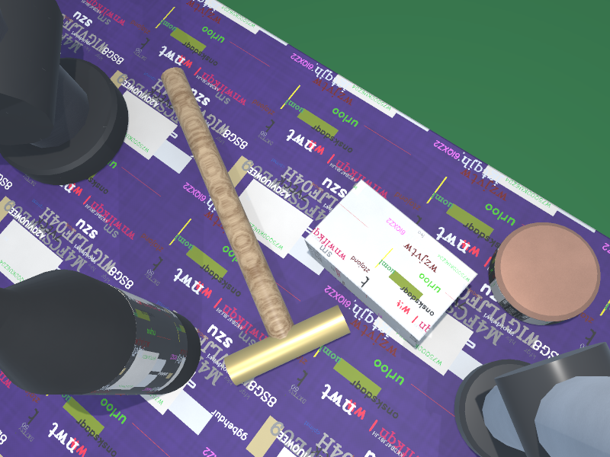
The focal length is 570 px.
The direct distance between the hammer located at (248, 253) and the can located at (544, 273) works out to 25.5 cm.
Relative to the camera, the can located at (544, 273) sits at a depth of 47.1 cm.
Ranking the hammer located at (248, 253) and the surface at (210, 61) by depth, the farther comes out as the surface at (210, 61).
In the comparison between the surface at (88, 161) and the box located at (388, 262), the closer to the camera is the box located at (388, 262).
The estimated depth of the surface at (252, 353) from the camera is 48.8 cm.
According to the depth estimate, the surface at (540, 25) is 142.0 cm from the camera.
